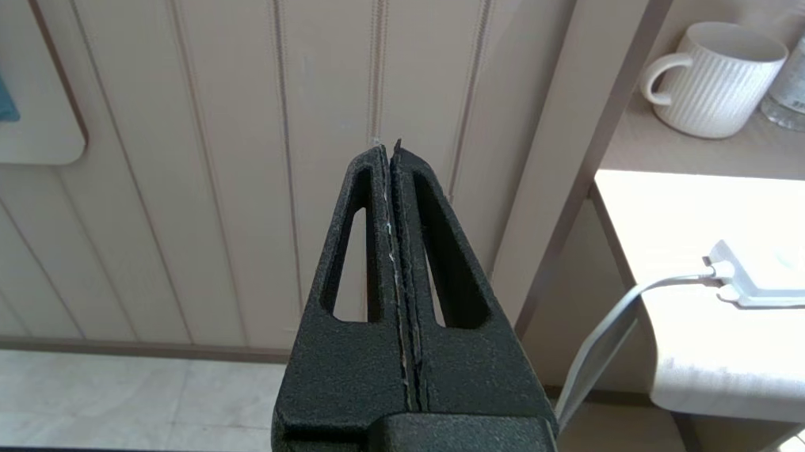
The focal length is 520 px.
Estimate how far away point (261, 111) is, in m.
0.644
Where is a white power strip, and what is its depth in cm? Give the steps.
Location: (787, 276)
Opposite edges: (778, 244), (778, 306)
Size in the image = 306 − 244 = 62 px
Actual size ≈ 5.1 cm
Distance from the camera = focal length × actual size ÷ size in the image = 520 × 5.1 ÷ 62 = 42.8 cm
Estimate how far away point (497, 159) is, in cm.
67.7
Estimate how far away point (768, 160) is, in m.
0.525
